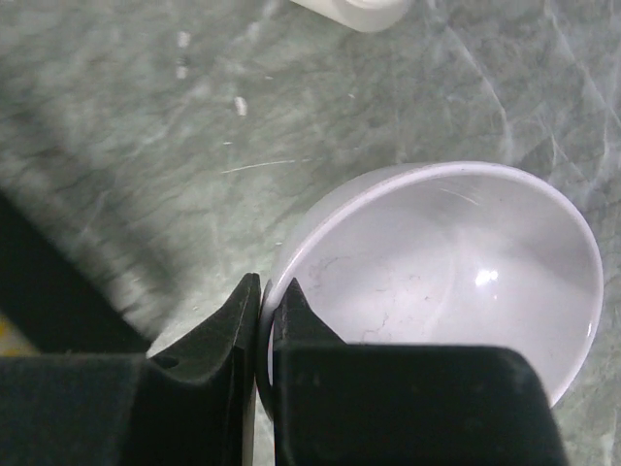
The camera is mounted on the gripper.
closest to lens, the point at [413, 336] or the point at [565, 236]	The point at [565, 236]
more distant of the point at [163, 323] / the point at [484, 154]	The point at [163, 323]
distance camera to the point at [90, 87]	19.6 centimeters
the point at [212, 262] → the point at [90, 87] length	10.3 centimeters
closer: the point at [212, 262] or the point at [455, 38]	The point at [455, 38]
